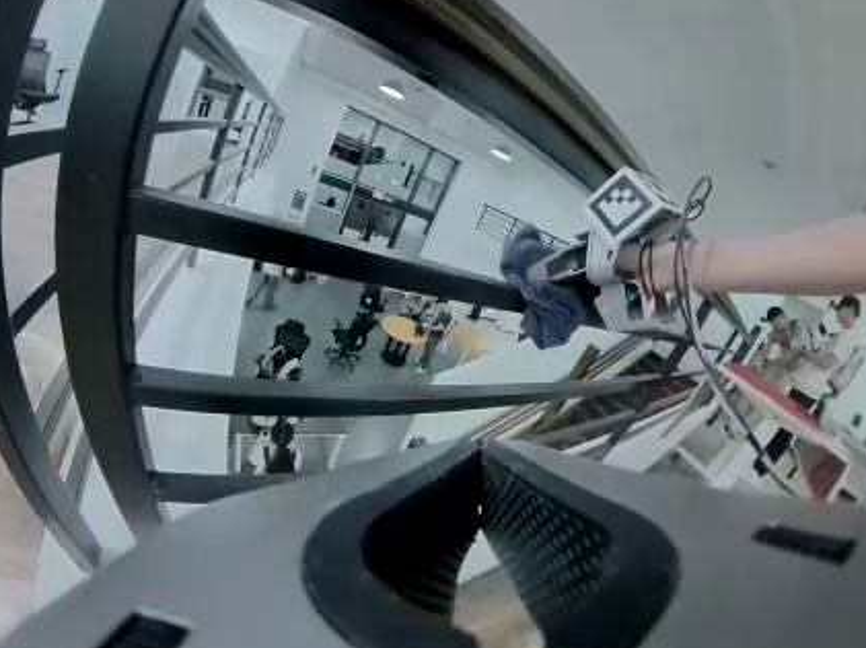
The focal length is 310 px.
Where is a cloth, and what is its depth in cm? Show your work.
Location: (556, 311)
Edges: (508, 239), (566, 341)
Apparent span = sqrt((566 - 508)^2 + (341 - 239)^2) = 117 px
Actual span ≈ 15.0 cm
Depth = focal length * actual span / apparent span = 310 * 15.0 / 117 = 39.7 cm
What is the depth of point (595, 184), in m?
0.400
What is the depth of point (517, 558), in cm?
7.9
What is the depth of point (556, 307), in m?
0.369
